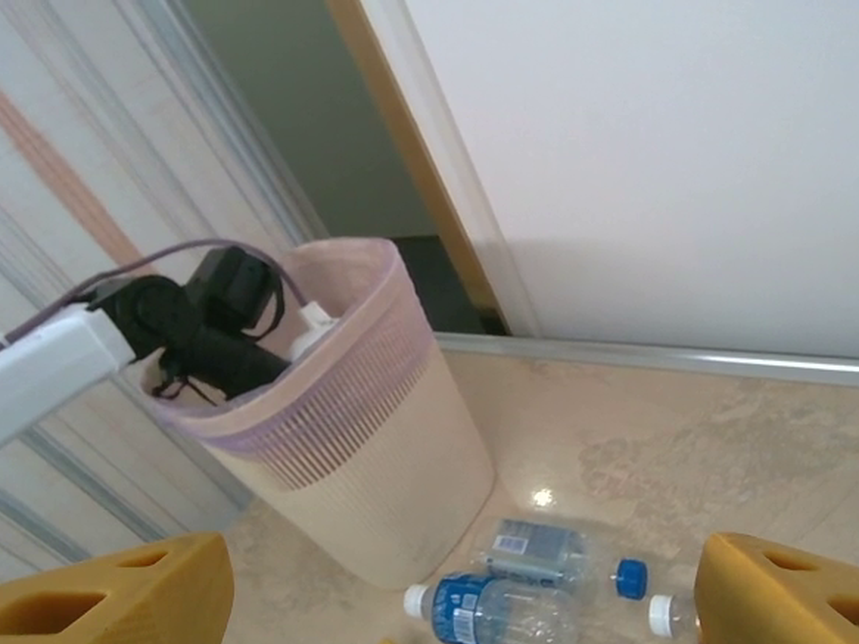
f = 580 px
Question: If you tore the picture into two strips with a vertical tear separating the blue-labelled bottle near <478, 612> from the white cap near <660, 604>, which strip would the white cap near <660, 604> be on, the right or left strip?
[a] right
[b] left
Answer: [a]

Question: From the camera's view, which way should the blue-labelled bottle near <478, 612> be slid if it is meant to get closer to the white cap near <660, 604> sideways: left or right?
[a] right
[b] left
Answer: [a]

